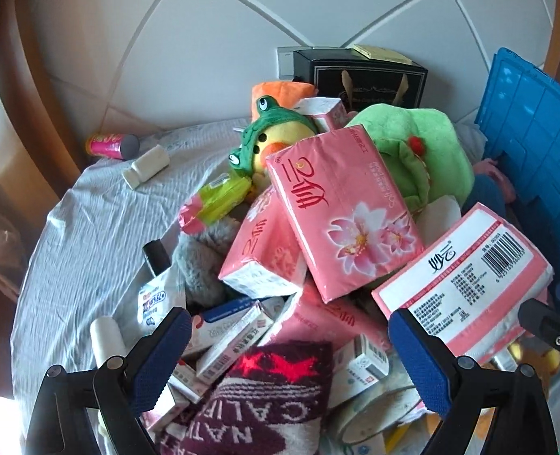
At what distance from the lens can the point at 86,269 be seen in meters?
0.347

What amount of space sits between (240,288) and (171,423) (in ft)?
0.577

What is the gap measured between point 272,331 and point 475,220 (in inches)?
7.31

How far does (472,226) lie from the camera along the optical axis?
139 millimetres

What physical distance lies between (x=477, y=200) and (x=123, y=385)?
0.452m

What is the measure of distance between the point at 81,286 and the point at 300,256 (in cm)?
39.4

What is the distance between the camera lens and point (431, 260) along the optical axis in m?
0.147

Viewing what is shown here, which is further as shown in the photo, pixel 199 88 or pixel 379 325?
pixel 199 88

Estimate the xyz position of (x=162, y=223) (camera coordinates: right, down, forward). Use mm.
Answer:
(-203, -9, 397)

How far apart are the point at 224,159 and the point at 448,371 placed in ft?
1.618

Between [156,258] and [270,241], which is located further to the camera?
[156,258]

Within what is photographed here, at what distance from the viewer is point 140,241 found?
377mm

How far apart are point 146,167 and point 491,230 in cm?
54.0

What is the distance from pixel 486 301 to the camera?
10.7 centimetres

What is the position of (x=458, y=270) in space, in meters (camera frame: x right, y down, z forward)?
(0.114, 0.027, 0.130)

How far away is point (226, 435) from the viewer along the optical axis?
13.7 centimetres

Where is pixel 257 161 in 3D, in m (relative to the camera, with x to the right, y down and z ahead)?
(-0.032, -0.090, 0.334)

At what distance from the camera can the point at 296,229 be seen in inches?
6.83

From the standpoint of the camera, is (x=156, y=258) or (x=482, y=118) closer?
(x=156, y=258)

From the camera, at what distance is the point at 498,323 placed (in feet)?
0.319

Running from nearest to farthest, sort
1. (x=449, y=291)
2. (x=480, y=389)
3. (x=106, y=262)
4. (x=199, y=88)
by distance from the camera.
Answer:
(x=480, y=389) < (x=449, y=291) < (x=106, y=262) < (x=199, y=88)

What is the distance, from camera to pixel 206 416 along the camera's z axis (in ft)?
0.497

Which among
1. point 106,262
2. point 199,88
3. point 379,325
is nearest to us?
point 379,325
